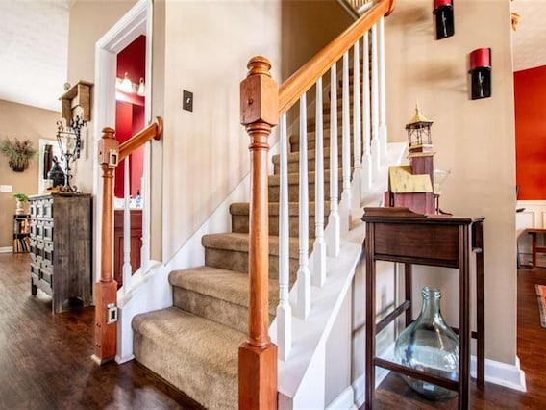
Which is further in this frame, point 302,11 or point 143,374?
point 302,11

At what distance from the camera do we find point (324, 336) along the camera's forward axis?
3.52 ft

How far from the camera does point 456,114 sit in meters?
1.76

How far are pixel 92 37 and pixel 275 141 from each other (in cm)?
198

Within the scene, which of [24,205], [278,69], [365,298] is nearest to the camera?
[365,298]

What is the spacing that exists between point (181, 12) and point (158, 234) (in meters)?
1.41

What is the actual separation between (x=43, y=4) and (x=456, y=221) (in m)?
4.44

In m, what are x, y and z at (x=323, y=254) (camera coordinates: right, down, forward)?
(0.20, 0.20, 1.23)

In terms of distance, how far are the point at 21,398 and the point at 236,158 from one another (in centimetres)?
179

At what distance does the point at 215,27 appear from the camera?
219 cm

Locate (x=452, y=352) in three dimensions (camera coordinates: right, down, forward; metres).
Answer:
(0.79, 0.65, 1.38)

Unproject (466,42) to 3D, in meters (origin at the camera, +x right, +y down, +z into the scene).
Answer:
(1.08, -0.91, 1.75)

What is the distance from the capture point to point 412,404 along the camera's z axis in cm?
140

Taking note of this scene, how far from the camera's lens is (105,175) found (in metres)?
1.68

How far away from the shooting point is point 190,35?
2.01 meters

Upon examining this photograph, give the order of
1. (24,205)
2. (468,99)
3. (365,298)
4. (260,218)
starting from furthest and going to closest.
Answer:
(24,205) → (468,99) → (365,298) → (260,218)

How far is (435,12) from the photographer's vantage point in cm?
180

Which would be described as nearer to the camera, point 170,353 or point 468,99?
point 170,353

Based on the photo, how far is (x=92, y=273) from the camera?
267 cm

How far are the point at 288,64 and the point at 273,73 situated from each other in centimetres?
29

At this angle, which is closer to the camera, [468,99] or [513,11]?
[468,99]

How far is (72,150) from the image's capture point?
3.05 metres

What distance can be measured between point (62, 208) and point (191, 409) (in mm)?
2101
